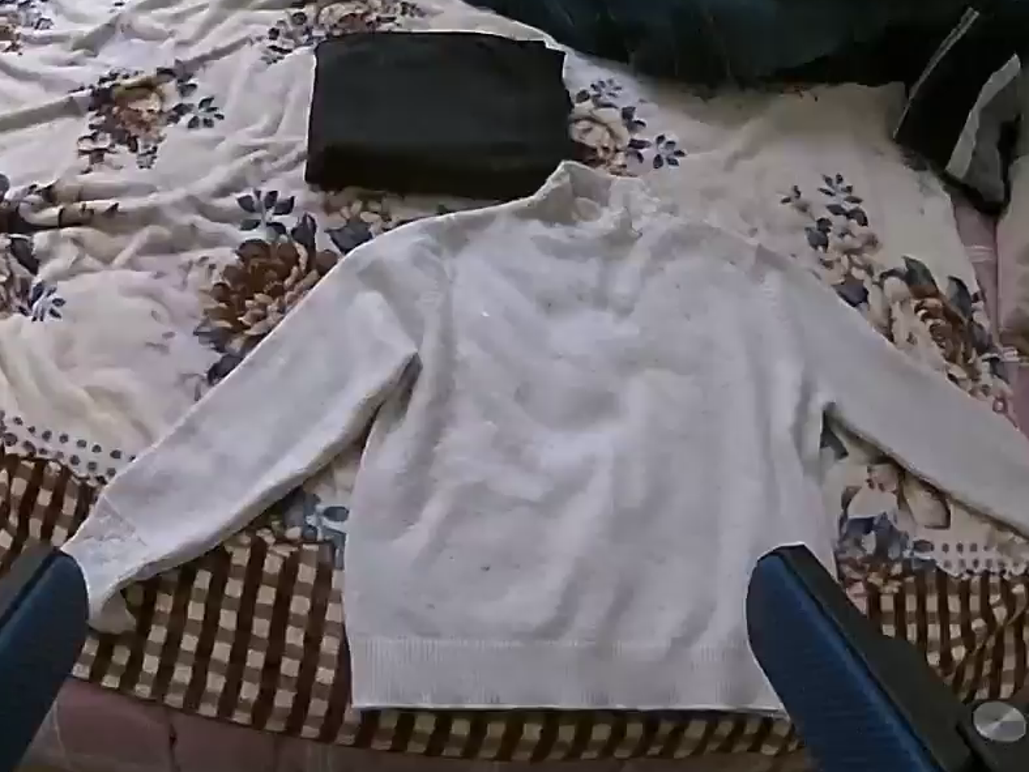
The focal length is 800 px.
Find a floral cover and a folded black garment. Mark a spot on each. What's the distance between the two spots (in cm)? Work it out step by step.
Floral cover: at (95, 109), depth ≈ 93.6 cm
Folded black garment: at (442, 115), depth ≈ 85.7 cm
Difference in the image plane ≈ 43.6 cm
Depth difference = 93.6 − 85.7 = 7.9 cm
Total distance = √(difference in the image plane² + depth difference²) = √(43.6² + 7.9²) = 44.3 cm
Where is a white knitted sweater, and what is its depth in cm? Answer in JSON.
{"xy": [579, 422], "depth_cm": 71.0}
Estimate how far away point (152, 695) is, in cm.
60.2
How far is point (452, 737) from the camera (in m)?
0.587
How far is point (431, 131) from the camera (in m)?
0.843
